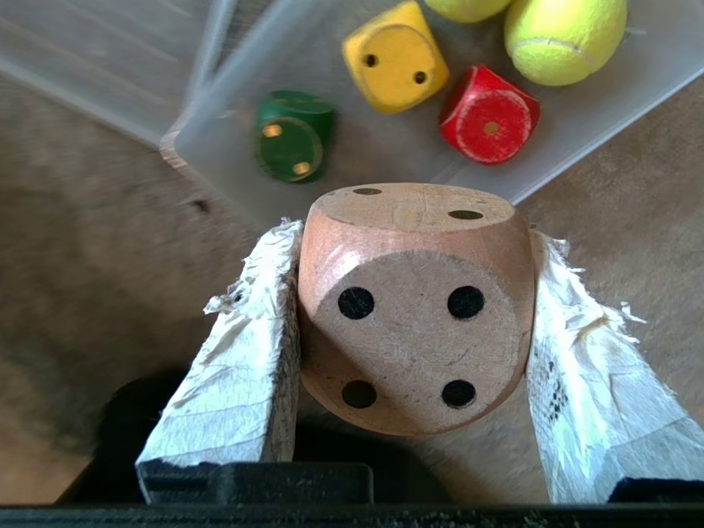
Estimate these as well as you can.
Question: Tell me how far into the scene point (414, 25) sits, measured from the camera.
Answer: 27.2 centimetres

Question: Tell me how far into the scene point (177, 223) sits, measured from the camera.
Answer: 42.3 centimetres

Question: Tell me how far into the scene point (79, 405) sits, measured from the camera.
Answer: 57.8 centimetres

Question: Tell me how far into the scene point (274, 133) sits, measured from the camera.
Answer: 31.3 centimetres

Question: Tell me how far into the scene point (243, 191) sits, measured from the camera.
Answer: 39.9 centimetres

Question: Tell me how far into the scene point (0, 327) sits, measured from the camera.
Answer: 51.8 centimetres

